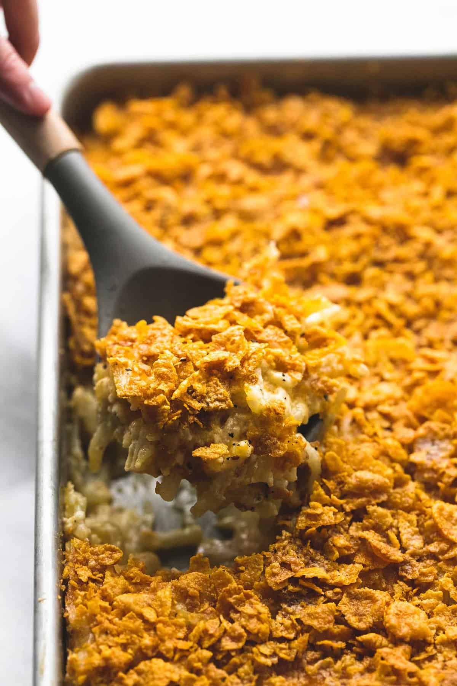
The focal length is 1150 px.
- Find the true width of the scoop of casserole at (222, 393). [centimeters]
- 9.5 centimeters.
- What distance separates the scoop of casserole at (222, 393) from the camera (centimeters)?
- 38.4 centimeters.
